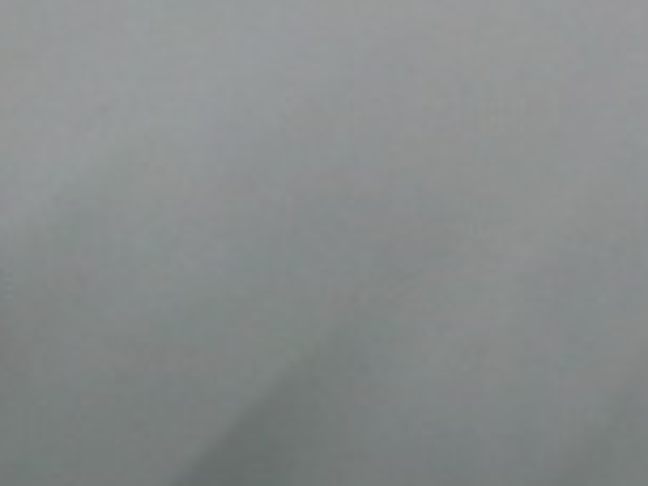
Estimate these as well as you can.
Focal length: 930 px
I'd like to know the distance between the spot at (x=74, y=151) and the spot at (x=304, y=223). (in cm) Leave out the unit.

5.3

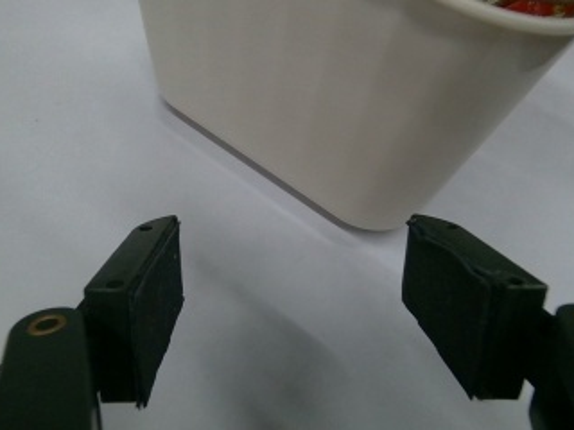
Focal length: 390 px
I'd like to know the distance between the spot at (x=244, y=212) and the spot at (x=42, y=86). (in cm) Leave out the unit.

11.4

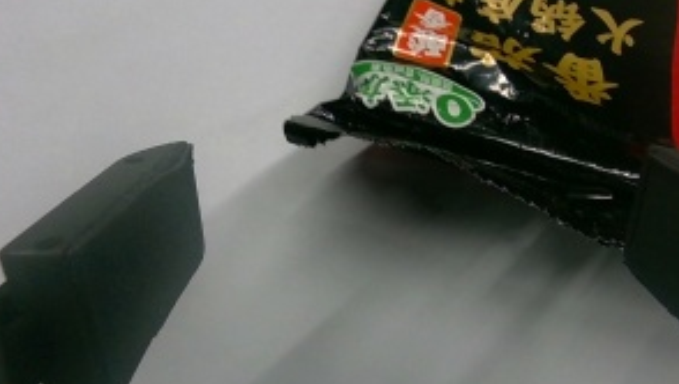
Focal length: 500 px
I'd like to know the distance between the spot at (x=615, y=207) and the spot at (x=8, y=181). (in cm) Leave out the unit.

20.5

